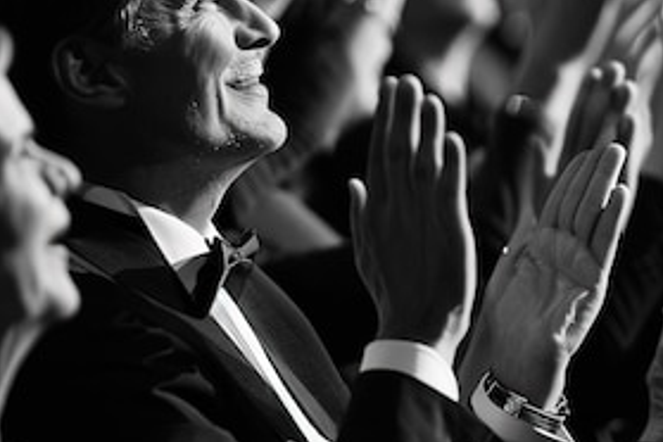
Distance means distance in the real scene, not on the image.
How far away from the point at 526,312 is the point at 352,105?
94.2 inches

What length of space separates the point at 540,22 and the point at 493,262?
80 centimetres

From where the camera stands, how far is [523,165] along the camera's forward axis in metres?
6.56

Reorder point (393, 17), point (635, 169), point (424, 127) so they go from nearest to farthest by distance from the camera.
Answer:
1. point (424, 127)
2. point (635, 169)
3. point (393, 17)

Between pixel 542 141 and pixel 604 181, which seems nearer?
pixel 604 181

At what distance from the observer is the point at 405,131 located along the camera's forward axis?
455cm

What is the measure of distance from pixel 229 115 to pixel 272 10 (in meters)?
1.99

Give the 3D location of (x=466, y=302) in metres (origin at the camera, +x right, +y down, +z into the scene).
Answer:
(0.12, 0.07, 4.48)

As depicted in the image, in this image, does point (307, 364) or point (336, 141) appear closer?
point (307, 364)

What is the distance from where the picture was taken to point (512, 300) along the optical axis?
16.5 feet

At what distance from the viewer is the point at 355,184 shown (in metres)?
4.57

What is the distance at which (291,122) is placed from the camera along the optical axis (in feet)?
23.6

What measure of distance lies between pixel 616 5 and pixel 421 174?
262 cm

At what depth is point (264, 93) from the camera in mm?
5069

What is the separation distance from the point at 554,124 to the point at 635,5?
58 cm

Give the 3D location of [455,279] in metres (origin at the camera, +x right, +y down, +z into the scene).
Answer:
(0.11, 0.05, 4.46)

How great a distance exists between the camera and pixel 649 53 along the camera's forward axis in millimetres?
6989

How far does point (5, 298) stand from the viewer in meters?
3.82

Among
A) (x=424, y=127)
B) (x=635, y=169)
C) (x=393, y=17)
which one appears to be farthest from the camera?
(x=393, y=17)

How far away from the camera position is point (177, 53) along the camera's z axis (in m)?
4.91

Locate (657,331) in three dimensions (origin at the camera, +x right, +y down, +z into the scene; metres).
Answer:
(0.42, 0.14, 6.56)

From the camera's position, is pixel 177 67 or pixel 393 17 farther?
pixel 393 17

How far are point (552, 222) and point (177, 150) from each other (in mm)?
416
